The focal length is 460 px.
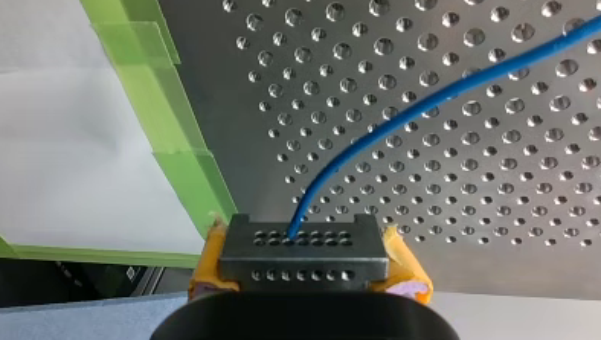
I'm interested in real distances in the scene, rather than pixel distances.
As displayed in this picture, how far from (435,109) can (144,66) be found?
16.2cm

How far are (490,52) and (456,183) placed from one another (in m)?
0.09

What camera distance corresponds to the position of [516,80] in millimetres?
222

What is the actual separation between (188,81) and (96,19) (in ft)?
0.18

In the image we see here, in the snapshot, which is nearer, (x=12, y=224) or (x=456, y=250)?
(x=456, y=250)

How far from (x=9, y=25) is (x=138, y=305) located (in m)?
0.26

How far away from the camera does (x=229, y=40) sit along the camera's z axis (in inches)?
9.35

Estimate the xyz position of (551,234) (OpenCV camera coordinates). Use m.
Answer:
(0.158, 0.040, 0.292)

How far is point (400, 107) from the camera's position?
0.25 m

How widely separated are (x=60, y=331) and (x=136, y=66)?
31.7 cm

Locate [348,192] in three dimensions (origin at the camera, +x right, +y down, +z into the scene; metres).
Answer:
(0.032, 0.015, 0.302)

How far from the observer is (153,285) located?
3.104ft

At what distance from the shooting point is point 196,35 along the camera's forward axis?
0.24 m

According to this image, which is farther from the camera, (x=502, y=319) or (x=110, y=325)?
(x=110, y=325)

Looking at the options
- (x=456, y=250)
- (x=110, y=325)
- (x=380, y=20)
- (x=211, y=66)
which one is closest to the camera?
(x=380, y=20)

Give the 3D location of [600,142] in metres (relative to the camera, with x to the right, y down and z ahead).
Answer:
(0.153, -0.014, 0.237)

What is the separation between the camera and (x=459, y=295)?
369mm

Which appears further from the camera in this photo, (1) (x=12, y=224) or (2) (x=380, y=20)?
(1) (x=12, y=224)

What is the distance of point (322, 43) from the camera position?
22.8 cm

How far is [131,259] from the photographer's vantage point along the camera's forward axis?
436mm

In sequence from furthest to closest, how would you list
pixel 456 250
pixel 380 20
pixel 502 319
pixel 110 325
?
pixel 110 325
pixel 502 319
pixel 456 250
pixel 380 20

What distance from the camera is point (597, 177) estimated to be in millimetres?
253

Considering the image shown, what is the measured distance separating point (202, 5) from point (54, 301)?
0.76 meters
